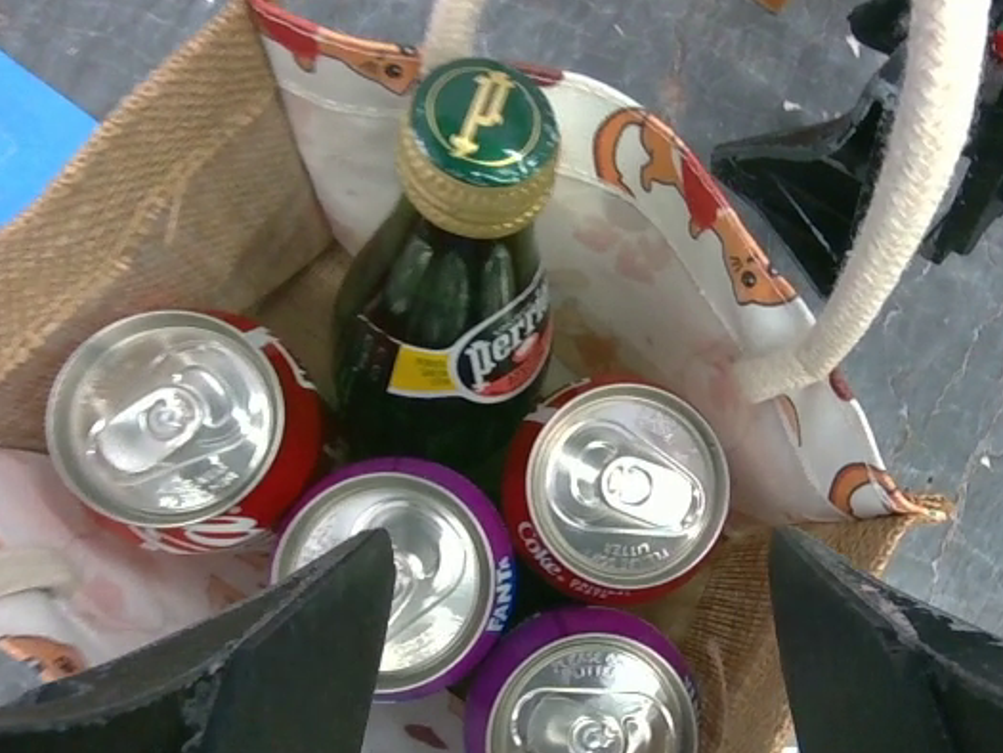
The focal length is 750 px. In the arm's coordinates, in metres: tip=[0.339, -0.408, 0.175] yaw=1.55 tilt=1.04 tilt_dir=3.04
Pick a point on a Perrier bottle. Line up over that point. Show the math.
Perrier bottle: at (444, 308)
Going straight down, the gripper lands at: (557, 546)
Gap right in the image ≈ -0.027 m
Gap up in the image ≈ 0.052 m
Image right, in the arm's axes = (cos(yaw), sin(yaw)) = (cos(1.55), sin(1.55)) = (0.021, 1.000)
Image up, in the arm's axes = (-sin(yaw), cos(yaw)) = (-1.000, 0.021)
Move = gap right × image right + gap up × image up = -0.027 × (0.021, 1.000) + 0.052 × (-1.000, 0.021) = (-0.053, -0.026) m
Target = tip + move = (0.339, -0.408) + (-0.053, -0.026) = (0.286, -0.434) m
Distance to move = √((-0.053)² + (-0.026)²) = 0.059 m
Already lined up (within 0.02 m)? 0.059 ≥ 0.02, so no
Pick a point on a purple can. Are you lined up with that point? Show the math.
Purple can: at (455, 581)
Going straight down, the gripper lands at: (557, 546)
Gap right in the image ≈ -0.026 m
Gap up in the image ≈ -0.009 m
Image right, in the arm's axes = (cos(yaw), sin(yaw)) = (cos(1.55), sin(1.55)) = (0.021, 1.000)
Image up, in the arm's axes = (-sin(yaw), cos(yaw)) = (-1.000, 0.021)
Move = gap right × image right + gap up × image up = -0.026 × (0.021, 1.000) + (-0.009) × (-1.000, 0.021) = (0.008, -0.026) m
Target = tip + move = (0.339, -0.408) + (0.008, -0.026) = (0.347, -0.434) m
Distance to move = √(0.008² + (-0.026)²) = 0.027 m
Lined up (within 0.02 m)? 0.027 ≥ 0.02, so no
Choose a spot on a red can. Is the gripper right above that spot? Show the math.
Red can: at (184, 419)
Going straight down, the gripper lands at: (557, 546)
Gap right in the image ≈ -0.091 m
Gap up in the image ≈ 0.031 m
Image right, in the arm's axes = (cos(yaw), sin(yaw)) = (cos(1.55), sin(1.55)) = (0.021, 1.000)
Image up, in the arm's axes = (-sin(yaw), cos(yaw)) = (-1.000, 0.021)
Move = gap right × image right + gap up × image up = -0.091 × (0.021, 1.000) + 0.031 × (-1.000, 0.021) = (-0.033, -0.090) m
Target = tip + move = (0.339, -0.408) + (-0.033, -0.090) = (0.306, -0.498) m
Distance to move = √((-0.033)² + (-0.090)²) = 0.096 m
Lined up (within 0.02 m)? 0.096 ≥ 0.02, so no
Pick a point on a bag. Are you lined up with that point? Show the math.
Bag: at (230, 188)
Going straight down, the gripper lands at: (557, 546)
Gap right in the image ≈ -0.084 m
Gap up in the image ≈ 0.091 m
Image right, in the arm's axes = (cos(yaw), sin(yaw)) = (cos(1.55), sin(1.55)) = (0.021, 1.000)
Image up, in the arm's axes = (-sin(yaw), cos(yaw)) = (-1.000, 0.021)
Move = gap right × image right + gap up × image up = -0.084 × (0.021, 1.000) + 0.091 × (-1.000, 0.021) = (-0.093, -0.082) m
Target = tip + move = (0.339, -0.408) + (-0.093, -0.082) = (0.246, -0.490) m
Distance to move = √((-0.093)² + (-0.082)²) = 0.124 m
Lined up (within 0.02 m)? 0.124 ≥ 0.02, so no
